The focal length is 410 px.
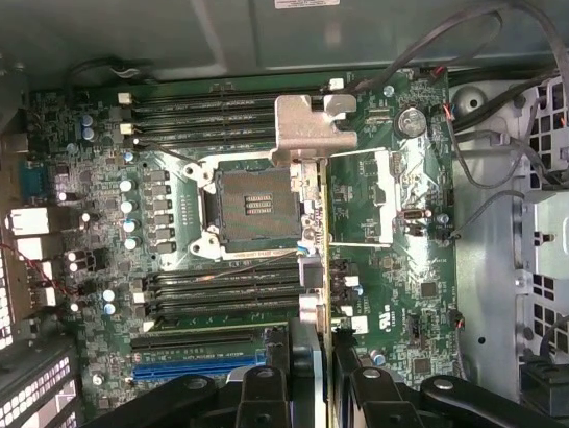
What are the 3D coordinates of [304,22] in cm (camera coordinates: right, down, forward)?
(1.1, -9.8, 21.2)

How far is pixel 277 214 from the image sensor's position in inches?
11.62

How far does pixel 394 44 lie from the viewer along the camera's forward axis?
0.250m

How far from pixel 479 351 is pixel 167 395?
300 mm

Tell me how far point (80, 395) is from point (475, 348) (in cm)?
30.5

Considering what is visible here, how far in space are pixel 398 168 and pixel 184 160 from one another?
0.153 m

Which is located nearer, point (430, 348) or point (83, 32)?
point (83, 32)

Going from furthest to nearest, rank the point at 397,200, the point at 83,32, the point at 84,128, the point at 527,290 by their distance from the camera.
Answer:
the point at 527,290, the point at 84,128, the point at 397,200, the point at 83,32

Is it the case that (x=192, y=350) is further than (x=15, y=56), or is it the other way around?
(x=192, y=350)

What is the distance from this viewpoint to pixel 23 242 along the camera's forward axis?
26.9 cm

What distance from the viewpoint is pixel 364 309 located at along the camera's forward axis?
0.993 feet

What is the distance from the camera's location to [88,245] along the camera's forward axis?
29.6cm

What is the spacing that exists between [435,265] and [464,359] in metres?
0.084

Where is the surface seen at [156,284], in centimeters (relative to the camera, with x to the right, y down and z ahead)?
(-9.1, 5.0, 29.3)

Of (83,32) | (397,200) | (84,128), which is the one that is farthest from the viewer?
(84,128)

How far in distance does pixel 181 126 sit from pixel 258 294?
132 millimetres

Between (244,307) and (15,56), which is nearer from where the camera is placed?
(15,56)

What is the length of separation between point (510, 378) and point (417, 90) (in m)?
0.239

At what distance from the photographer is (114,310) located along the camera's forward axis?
0.960ft

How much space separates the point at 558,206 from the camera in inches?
8.66

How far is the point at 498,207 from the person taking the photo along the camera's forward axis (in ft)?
1.037

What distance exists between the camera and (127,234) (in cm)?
29.6

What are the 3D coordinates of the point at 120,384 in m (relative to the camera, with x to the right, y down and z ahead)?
(-0.122, 0.127, 0.303)
